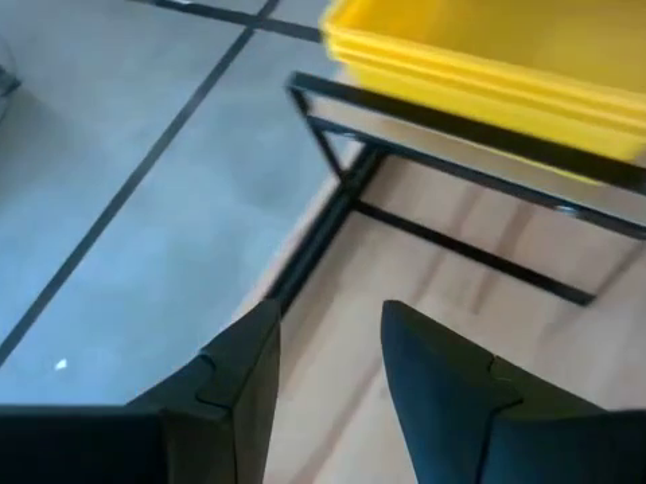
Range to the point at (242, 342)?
0.079 m

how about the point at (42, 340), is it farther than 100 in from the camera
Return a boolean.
false

